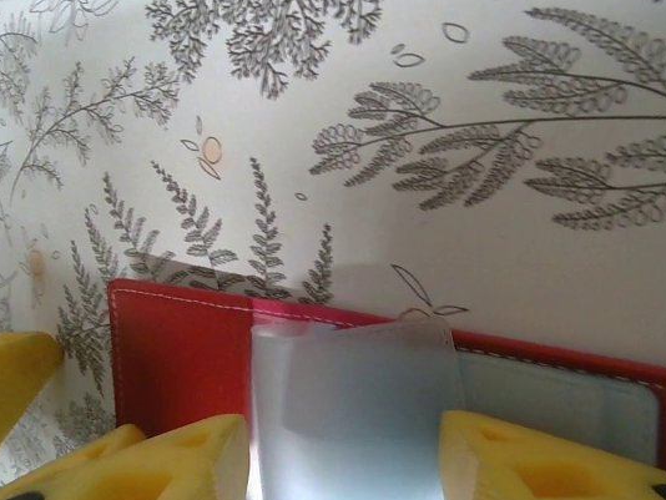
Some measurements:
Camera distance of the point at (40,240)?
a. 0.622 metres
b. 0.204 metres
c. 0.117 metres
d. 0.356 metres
b
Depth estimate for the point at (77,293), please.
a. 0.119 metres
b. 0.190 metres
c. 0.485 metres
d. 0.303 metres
b
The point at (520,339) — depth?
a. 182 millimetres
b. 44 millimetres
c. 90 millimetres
c
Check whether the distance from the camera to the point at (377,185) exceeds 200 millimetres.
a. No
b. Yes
a
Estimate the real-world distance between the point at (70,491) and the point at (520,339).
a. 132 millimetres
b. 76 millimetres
b
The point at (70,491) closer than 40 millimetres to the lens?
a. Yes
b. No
b
